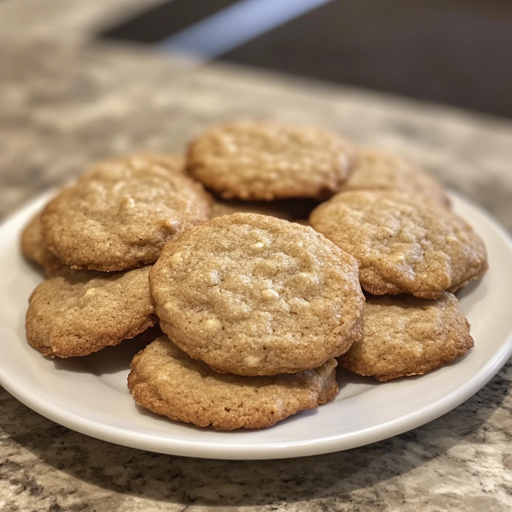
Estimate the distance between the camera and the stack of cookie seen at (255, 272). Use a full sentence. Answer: The camera is 0.321 metres from the stack of cookie seen at (255, 272).
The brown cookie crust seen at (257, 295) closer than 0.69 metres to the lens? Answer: yes
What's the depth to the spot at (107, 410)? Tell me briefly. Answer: That's 0.308 metres.
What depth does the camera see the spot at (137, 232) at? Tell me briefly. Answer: Approximately 0.341 metres.
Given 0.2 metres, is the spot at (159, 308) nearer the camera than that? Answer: no
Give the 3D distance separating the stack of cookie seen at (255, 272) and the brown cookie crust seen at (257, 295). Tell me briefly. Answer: Somewhere around 0.011 metres.
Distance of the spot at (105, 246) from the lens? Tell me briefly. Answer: It's 0.341 metres away.
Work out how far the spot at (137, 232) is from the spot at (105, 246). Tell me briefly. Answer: ~0.013 metres
